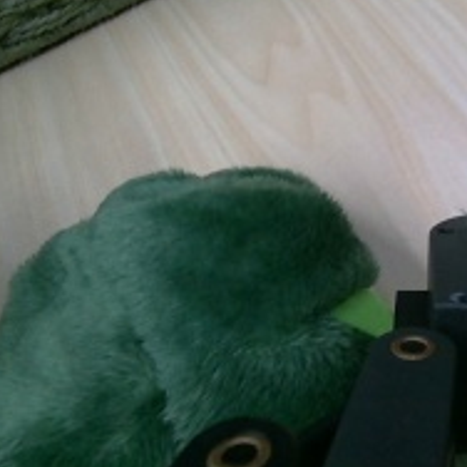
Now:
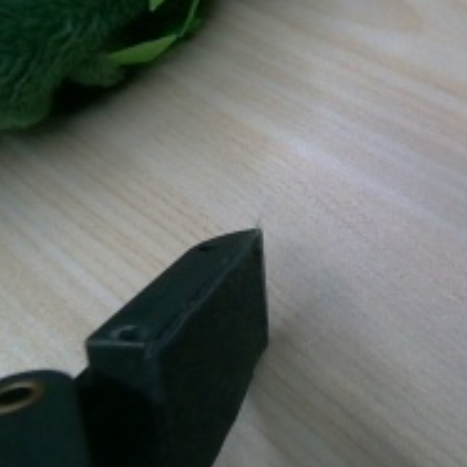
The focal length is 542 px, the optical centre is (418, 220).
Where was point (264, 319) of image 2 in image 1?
on the gripper
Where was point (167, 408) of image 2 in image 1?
on the gripper
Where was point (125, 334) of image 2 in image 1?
on the gripper
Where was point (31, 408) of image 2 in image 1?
on the gripper
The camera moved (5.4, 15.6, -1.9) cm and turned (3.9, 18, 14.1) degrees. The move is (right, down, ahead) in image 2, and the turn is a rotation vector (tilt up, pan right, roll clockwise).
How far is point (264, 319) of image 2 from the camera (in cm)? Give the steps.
Same point in image 1: it moves with the camera, so can't triangulate
Depth ≈ 9.7 cm
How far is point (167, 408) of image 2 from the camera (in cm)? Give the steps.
Same point in image 1: it moves with the camera, so can't triangulate
Depth ≈ 5.8 cm
